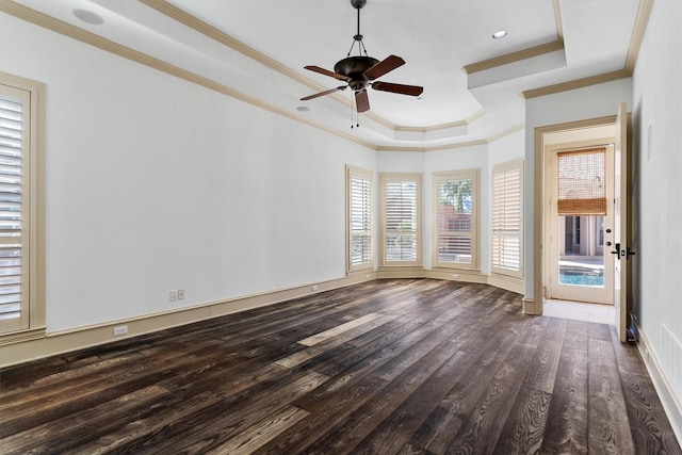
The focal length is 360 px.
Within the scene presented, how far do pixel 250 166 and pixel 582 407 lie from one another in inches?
173

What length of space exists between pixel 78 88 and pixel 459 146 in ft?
21.1

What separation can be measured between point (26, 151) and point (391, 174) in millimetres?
6146

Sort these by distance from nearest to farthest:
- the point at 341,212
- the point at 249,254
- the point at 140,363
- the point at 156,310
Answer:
the point at 140,363 < the point at 156,310 < the point at 249,254 < the point at 341,212

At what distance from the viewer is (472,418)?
2.18 metres

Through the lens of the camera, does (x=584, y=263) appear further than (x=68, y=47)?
Yes

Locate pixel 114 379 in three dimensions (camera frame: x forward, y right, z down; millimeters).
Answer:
(2697, -1698, 1142)

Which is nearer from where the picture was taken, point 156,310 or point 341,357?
point 341,357

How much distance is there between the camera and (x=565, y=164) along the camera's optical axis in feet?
18.0

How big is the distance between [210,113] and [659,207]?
453cm

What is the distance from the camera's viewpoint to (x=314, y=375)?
9.14 ft

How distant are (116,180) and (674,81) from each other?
4487mm

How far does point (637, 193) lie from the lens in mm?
3590

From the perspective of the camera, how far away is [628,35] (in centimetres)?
334

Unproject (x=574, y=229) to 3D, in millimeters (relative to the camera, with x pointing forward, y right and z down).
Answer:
(5473, 3558, 32)

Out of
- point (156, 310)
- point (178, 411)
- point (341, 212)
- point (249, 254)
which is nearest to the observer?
point (178, 411)

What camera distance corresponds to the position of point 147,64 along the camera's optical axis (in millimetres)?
3785

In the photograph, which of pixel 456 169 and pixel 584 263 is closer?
pixel 584 263

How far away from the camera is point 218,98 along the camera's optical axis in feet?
14.9

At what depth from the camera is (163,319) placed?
156 inches

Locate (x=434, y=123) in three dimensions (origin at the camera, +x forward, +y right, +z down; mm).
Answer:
(6957, 1803, -2019)

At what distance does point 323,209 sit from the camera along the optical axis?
6320mm

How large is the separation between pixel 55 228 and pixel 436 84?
477 cm
